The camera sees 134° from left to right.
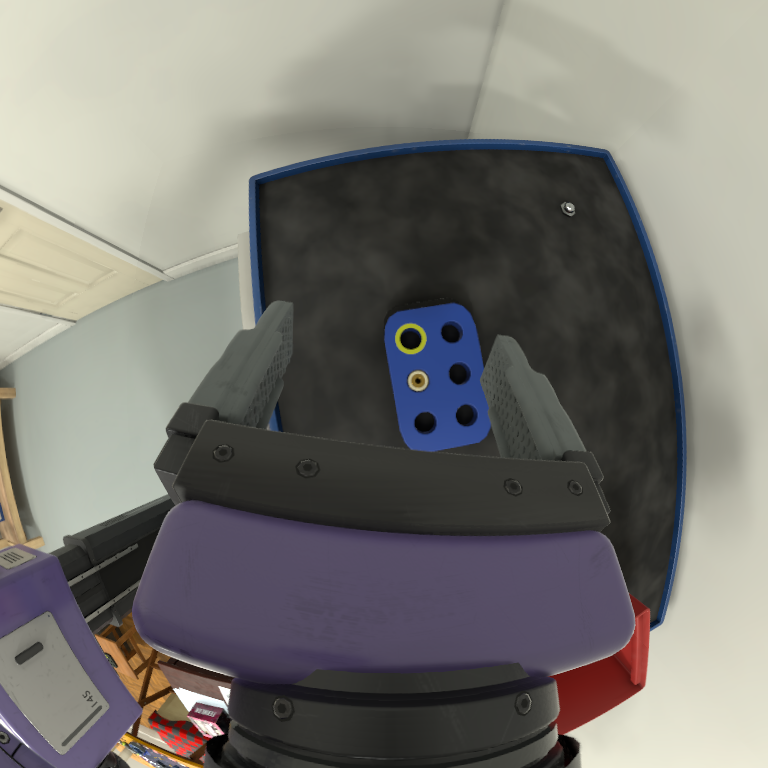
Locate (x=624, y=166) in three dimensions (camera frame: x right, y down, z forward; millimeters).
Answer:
(324, -293, 286)

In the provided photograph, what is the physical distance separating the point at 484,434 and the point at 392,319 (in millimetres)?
119

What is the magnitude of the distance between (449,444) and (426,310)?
0.110 metres

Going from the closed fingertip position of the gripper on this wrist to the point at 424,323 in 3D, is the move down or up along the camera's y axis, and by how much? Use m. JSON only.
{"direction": "up", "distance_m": 0.029}

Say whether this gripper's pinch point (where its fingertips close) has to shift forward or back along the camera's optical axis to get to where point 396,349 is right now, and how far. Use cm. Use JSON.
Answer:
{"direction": "forward", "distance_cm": 10.7}

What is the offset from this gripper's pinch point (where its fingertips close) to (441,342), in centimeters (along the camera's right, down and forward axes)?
(4.2, -1.4, 10.6)

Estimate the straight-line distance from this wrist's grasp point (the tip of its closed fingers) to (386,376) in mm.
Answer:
143

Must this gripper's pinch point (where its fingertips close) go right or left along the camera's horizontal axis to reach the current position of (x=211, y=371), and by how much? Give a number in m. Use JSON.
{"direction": "left", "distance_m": 0.058}

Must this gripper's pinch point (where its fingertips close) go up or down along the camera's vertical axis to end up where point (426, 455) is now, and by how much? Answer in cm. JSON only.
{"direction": "down", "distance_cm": 3.5}

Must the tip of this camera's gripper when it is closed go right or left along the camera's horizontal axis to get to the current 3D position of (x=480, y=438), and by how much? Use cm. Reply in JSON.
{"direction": "right", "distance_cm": 7.4}

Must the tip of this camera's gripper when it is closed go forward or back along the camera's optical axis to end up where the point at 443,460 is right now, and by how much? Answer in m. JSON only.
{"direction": "back", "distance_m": 0.084}

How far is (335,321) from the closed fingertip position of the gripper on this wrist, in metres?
0.159

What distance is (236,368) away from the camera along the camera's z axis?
9.5cm

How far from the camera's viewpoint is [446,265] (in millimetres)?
296

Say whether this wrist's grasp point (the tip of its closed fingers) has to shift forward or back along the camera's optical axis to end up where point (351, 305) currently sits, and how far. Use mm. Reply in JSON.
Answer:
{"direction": "forward", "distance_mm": 146}

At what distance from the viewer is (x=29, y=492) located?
1.325 metres

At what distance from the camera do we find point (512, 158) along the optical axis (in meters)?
0.297

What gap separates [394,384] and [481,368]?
0.072 metres

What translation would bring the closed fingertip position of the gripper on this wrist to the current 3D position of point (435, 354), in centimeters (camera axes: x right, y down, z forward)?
(3.7, -0.4, 10.6)

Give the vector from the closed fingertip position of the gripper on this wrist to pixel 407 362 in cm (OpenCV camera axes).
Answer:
(1.4, 0.2, 10.7)
